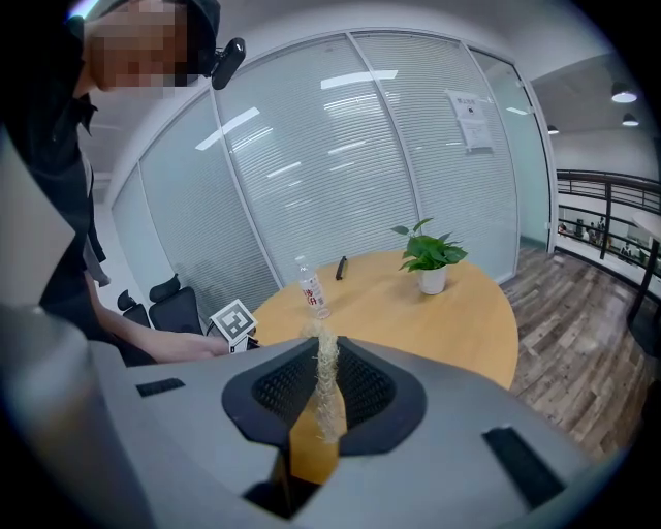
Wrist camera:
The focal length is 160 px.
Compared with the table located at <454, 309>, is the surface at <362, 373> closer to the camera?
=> Yes
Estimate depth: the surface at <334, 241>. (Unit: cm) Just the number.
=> 103.3
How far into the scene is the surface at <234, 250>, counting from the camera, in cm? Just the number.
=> 111.1
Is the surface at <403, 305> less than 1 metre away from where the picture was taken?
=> Yes
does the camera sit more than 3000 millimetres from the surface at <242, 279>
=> No
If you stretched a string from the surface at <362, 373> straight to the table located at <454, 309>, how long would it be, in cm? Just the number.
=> 43.0
